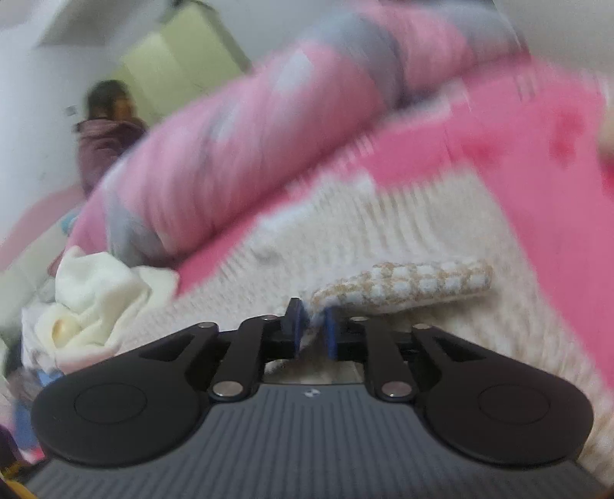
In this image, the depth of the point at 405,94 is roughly 49.7 centimetres.
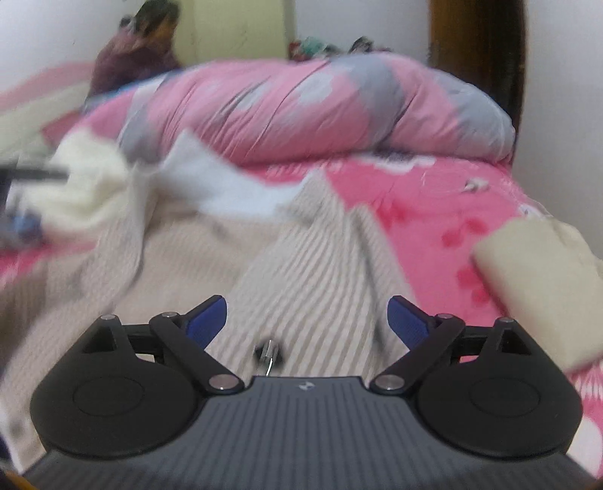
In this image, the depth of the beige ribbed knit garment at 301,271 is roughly 32.3 centimetres.
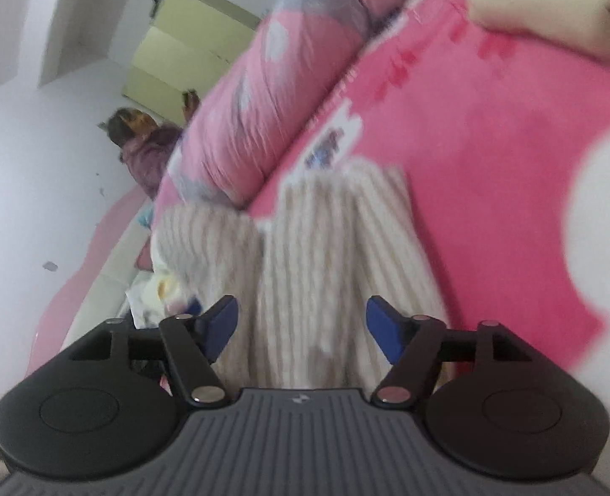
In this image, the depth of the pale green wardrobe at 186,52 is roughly 204.1 centimetres.
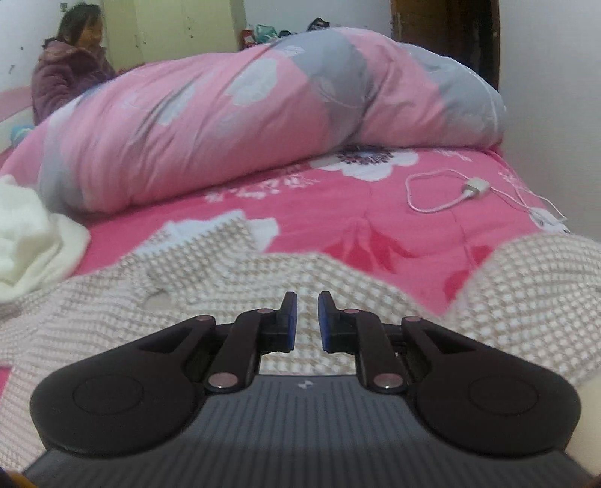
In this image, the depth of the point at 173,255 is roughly 30.1 centimetres.
